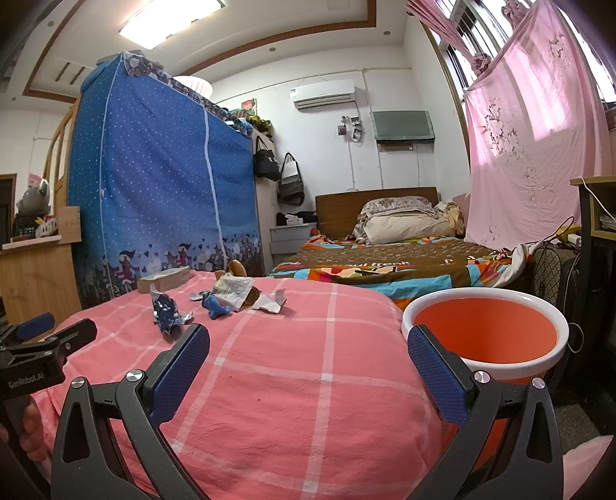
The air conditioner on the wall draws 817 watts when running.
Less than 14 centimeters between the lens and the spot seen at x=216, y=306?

No

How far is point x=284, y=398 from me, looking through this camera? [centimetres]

17.2

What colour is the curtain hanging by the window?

The curtain by the window is pink.

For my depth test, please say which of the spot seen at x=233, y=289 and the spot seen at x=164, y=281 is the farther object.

spot seen at x=164, y=281

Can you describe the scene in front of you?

I'm in a bedroom, facing a surface covered with a checked cloth that has some crumpled wrappers and scraps on it. A large round tub stands to the right. Behind them are a bed with patterned bedding, a tall piece of furniture draped in a starry cover, and an air conditioner on the wall.

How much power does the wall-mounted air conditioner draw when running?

817 watts

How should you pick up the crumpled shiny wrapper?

Pinch it gently from above.

